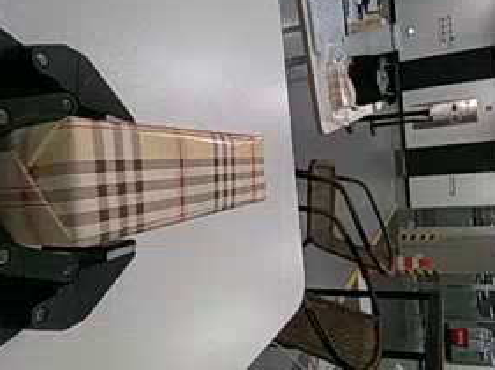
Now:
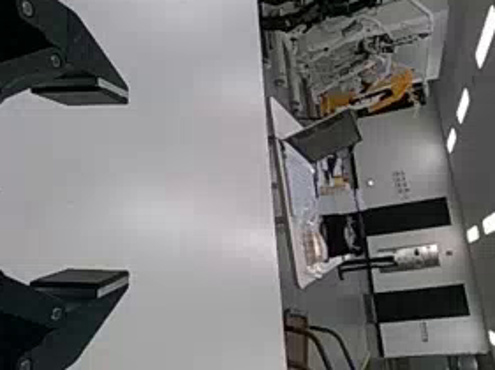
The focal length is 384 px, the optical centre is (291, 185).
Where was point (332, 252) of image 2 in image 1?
[361, 100]
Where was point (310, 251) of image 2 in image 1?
[336, 93]
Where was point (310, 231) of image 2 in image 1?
[336, 71]
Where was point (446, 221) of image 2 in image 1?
[491, 73]
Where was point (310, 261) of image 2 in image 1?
[336, 106]
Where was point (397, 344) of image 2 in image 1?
[424, 196]
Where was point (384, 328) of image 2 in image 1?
[413, 182]
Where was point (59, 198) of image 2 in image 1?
out of view
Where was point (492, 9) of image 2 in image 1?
out of view
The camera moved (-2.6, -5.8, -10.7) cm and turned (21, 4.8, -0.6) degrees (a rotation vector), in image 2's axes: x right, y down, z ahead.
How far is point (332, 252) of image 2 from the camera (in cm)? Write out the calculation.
In image 1: (361, 100)
Lens distortion: small
Corrected for the turn = (361, 100) rotated by (-21, -4.8, 0.6) degrees = (327, 243)
Parallax in y = 243 - 252 = -9 px, too small to triangulate
Depth by eye ~ 159.0 cm
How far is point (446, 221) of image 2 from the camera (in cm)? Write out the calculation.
In image 1: (491, 73)
Lens distortion: small
Corrected for the turn = (491, 73) rotated by (-21, -4.8, 0.6) degrees = (446, 220)
Parallax in y = 220 - 221 = -1 px, too small to triangulate
Depth by eye ~ 809.1 cm
